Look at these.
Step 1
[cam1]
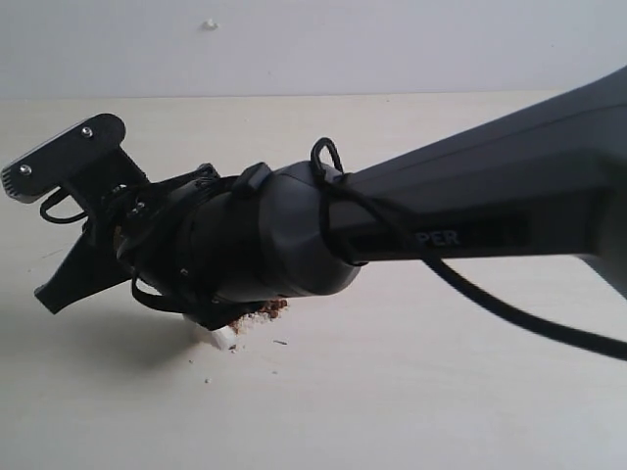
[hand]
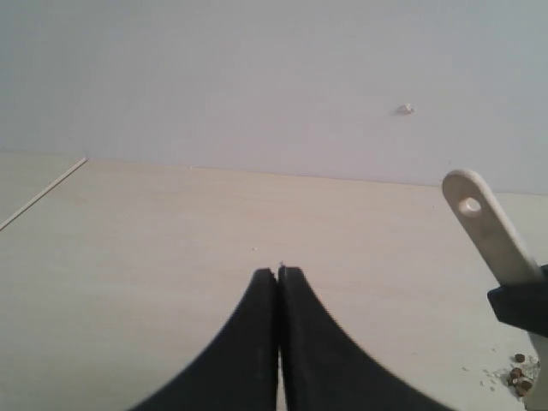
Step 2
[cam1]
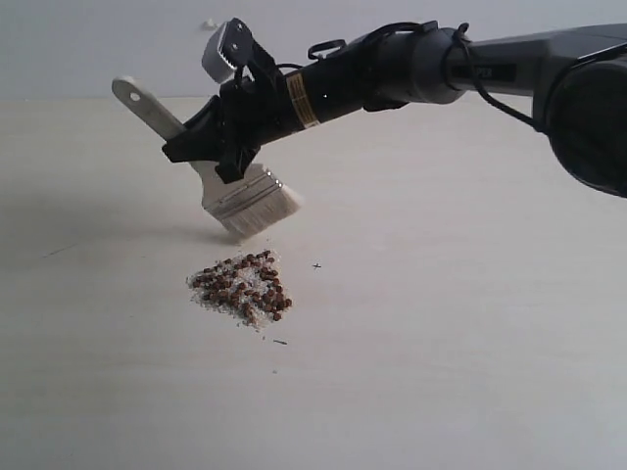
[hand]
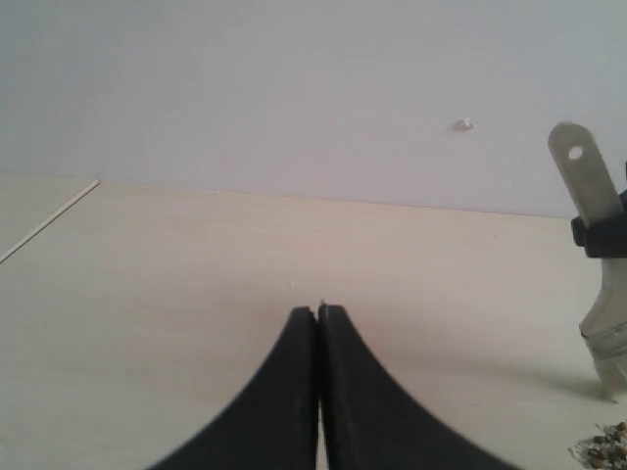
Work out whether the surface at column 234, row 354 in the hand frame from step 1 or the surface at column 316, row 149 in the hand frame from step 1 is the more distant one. the surface at column 316, row 149 in the hand frame from step 1
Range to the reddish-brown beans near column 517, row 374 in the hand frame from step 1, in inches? 14.3 inches
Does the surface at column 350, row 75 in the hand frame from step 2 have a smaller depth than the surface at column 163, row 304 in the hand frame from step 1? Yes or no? no
